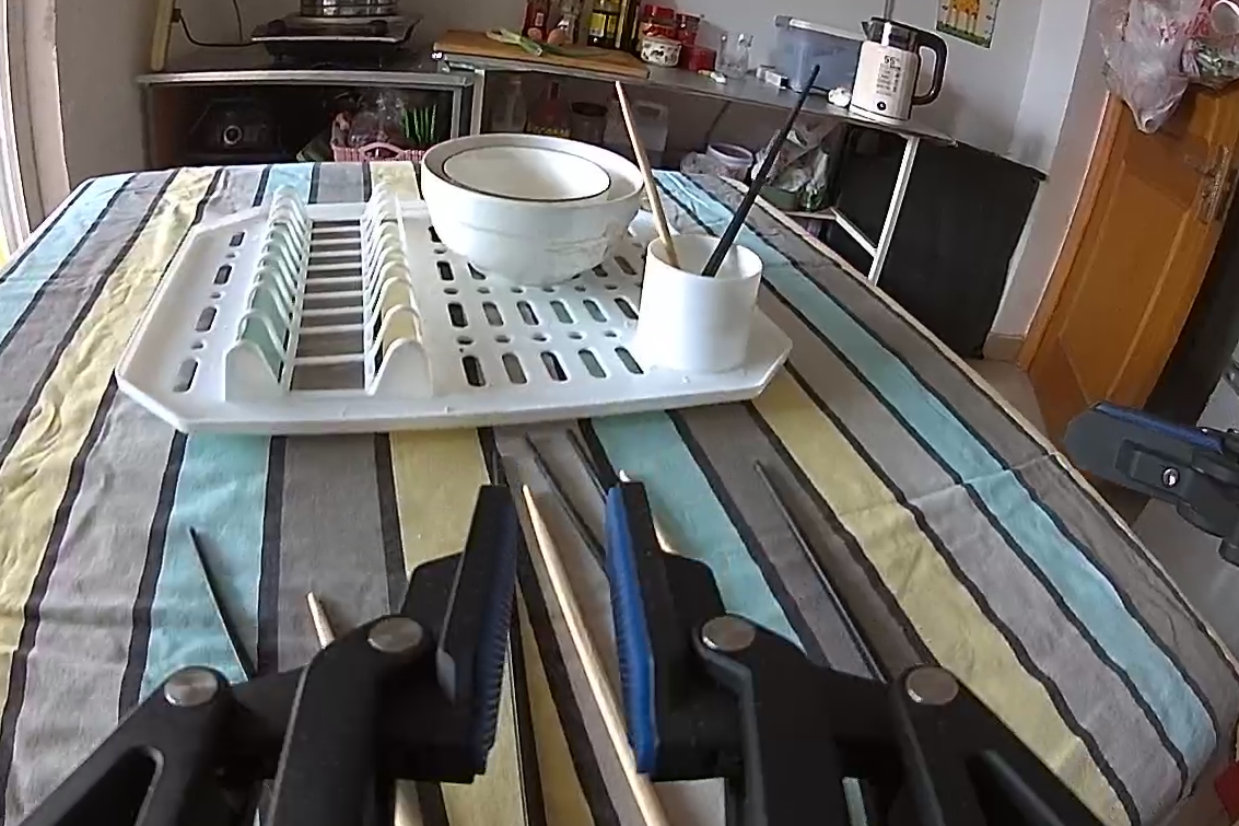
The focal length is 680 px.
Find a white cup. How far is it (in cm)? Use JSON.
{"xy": [697, 321], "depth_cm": 36.6}
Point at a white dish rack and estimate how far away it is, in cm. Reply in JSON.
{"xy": [290, 315], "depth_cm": 39.0}
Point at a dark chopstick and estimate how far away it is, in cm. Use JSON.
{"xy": [721, 246], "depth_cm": 40.0}
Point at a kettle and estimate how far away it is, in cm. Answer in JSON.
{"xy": [885, 89], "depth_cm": 131.1}
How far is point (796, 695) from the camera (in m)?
0.065
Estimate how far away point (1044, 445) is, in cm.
37.3
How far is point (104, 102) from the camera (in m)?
1.054
